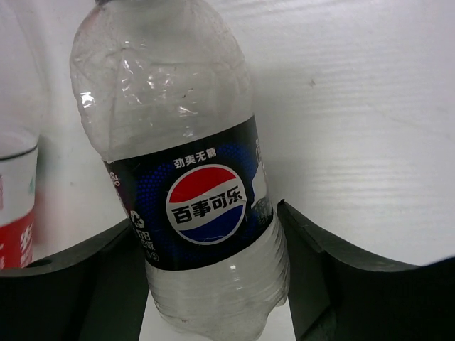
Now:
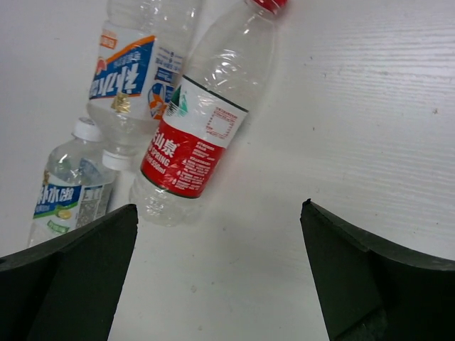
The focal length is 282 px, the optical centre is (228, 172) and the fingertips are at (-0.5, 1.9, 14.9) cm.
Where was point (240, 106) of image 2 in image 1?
[3, 157]
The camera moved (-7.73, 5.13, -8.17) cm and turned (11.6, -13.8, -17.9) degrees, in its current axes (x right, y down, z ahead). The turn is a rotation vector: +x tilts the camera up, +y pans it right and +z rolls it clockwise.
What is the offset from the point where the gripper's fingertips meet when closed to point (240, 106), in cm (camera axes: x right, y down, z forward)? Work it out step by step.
In image 1: (3, 157)
Lens distortion: small
Without the rotation = (3, 157) rotated by (-11.6, 13.8, 17.9) degrees = (103, 163)
Disparity in x = 103 - 240 = -137 px
Pixels from centre = 103 - 228 = -125 px
Depth = (focal length * move right - pixels from centre * move ahead) / disparity = (282 * (-7.73) - (-125) * (-8.17)) / (-137) = (-2179.86 - 1021.25) / (-137) = -3201.11 / (-137) = 23.4 cm
Right of the camera = (x - centre x) * depth / focal length = (240 - 228) * 23.4 / 282 = 1.0 cm
Down from the camera = (y - centre y) * depth / focal length = (106 - 172) * 23.4 / 282 = -5.5 cm
Offset = (right, down, depth) - fingertips = (1.0, -5.5, 23.4) - (-0.5, 1.9, 14.9) = (1.5, -7.4, 8.5) cm
Is that point where the fingertips would close? no
